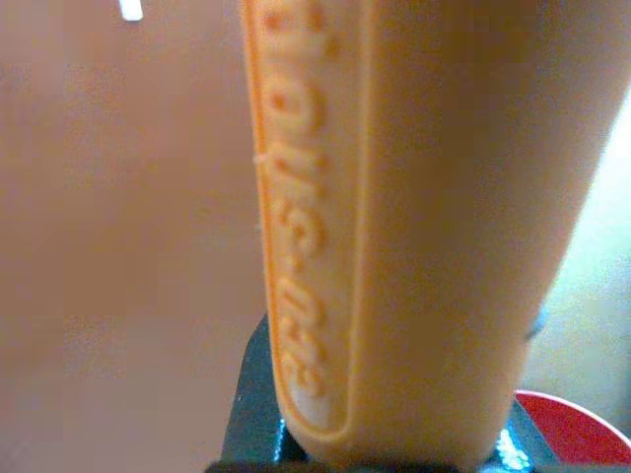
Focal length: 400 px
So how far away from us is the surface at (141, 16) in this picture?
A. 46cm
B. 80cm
A.
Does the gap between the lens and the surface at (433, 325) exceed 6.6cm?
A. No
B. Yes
A.
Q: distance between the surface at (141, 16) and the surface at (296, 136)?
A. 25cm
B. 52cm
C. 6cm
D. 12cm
B.
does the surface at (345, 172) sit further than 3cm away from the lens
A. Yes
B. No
A.
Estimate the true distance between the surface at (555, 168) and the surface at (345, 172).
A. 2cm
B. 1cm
A.
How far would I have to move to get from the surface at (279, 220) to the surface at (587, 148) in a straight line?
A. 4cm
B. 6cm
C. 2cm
A.
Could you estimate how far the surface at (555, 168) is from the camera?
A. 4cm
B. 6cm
A.
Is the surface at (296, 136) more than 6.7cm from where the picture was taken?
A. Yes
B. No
B.
